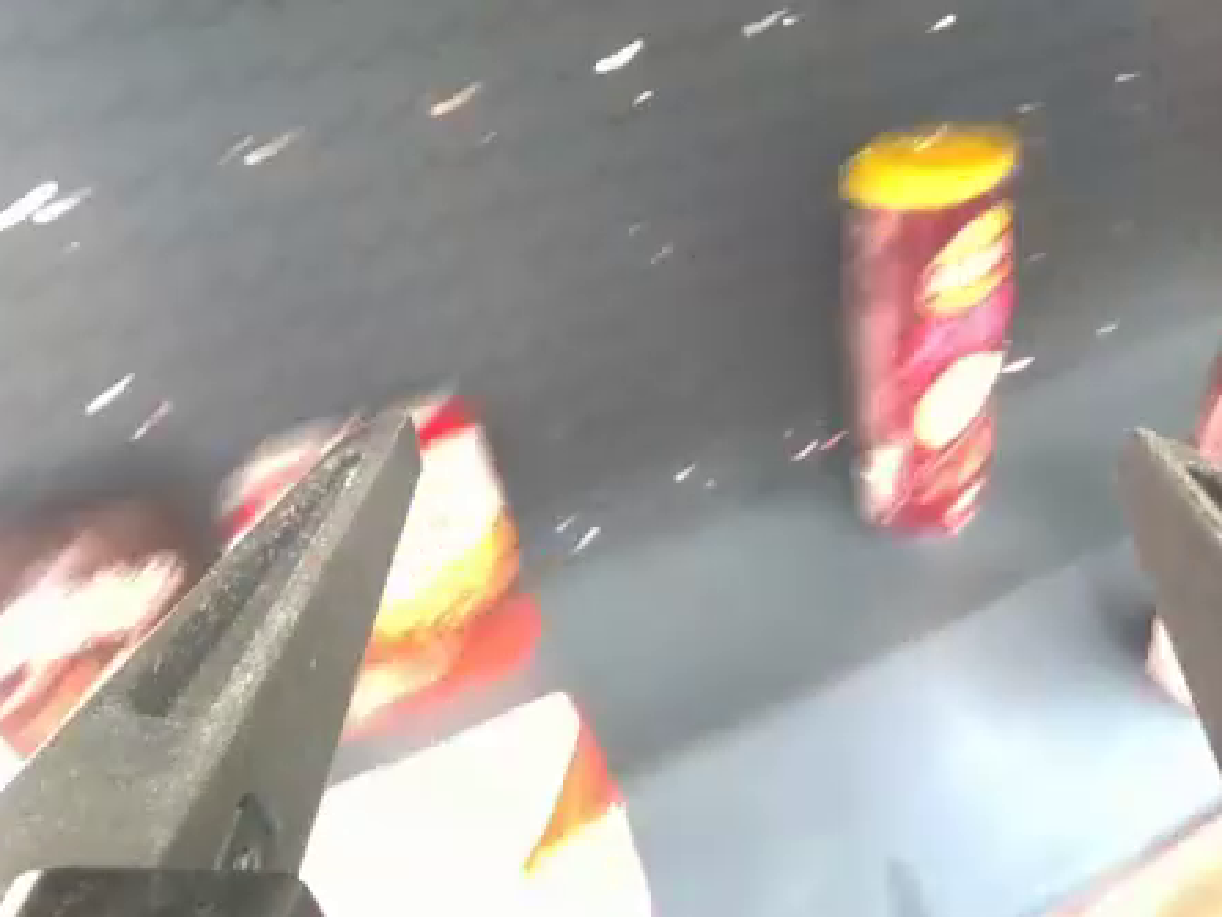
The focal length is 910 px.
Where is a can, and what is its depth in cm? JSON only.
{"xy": [924, 179], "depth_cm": 40.6}
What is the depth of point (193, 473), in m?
0.39
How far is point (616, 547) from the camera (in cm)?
52.3
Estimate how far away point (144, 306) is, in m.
0.35
